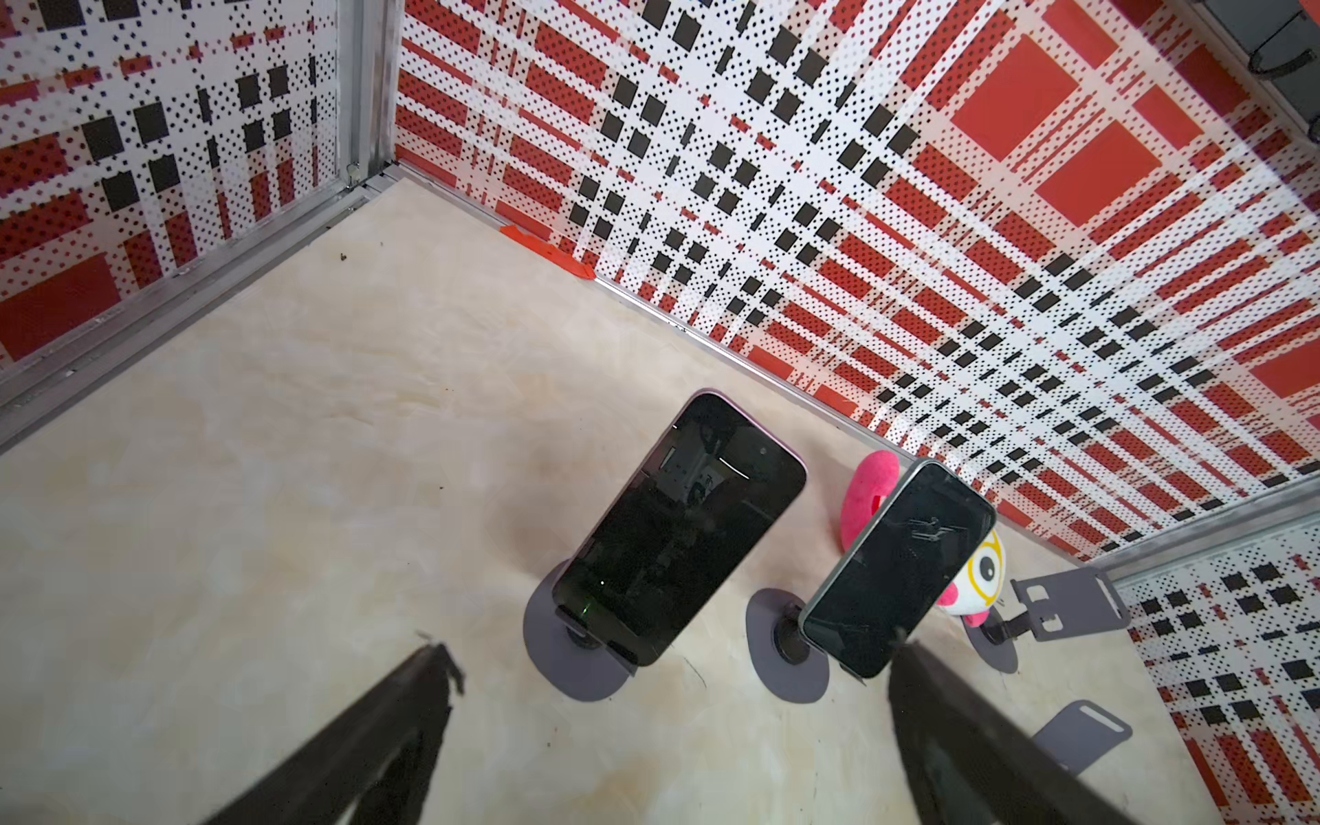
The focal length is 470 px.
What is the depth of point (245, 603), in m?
0.241
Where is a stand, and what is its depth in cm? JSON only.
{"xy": [790, 665], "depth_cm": 37.8}
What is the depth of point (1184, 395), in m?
0.577
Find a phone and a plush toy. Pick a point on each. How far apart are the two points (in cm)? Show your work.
Phone: at (717, 479), depth ≈ 23.3 cm
Plush toy: at (973, 588), depth ≈ 45.5 cm
Difference across the image ≈ 30.3 cm
Depth difference = 45.5 - 23.3 = 22.2 cm
Distance = sqrt(difference across the image^2 + depth difference^2) = sqrt(30.3^2 + 22.2^2) = 37.6 cm
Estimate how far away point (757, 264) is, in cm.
55.8
